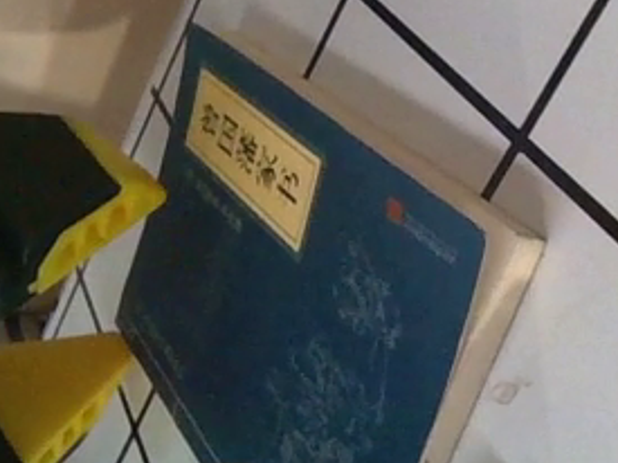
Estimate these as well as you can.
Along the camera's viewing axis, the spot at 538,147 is 21.3 cm out.
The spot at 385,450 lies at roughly 22.8 cm from the camera.
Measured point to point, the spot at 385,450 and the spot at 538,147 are 8.6 cm apart.
